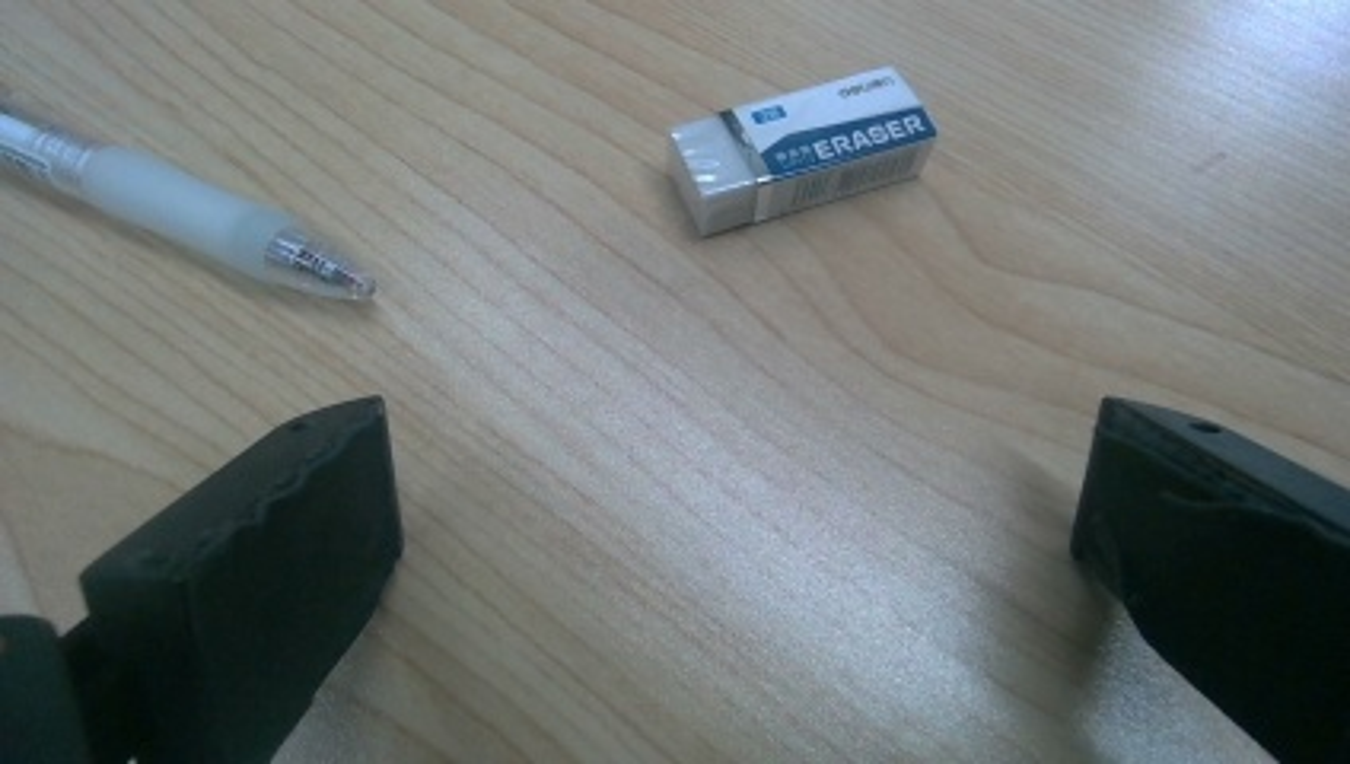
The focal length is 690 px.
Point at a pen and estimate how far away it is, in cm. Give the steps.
Position in the image: (125, 183)
Edge pixels: (170, 239), (195, 181)
Span in the image = √((195 - 170)² + (239 - 181)²) = 63 px
Real span ≈ 1.1 cm
Depth = focal length × real span / span in the image = 690 × 1.1 / 63 = 12.0 cm
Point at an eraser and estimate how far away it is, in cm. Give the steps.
Position in the image: (816, 144)
Edge pixels: (786, 92), (818, 202)
Span in the image = √((818 - 786)² + (202 - 92)²) = 115 px
Real span ≈ 2.0 cm
Depth = focal length × real span / span in the image = 690 × 2.0 / 115 = 12.0 cm
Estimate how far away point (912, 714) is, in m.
0.087
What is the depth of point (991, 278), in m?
0.116
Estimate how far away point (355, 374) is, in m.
0.108
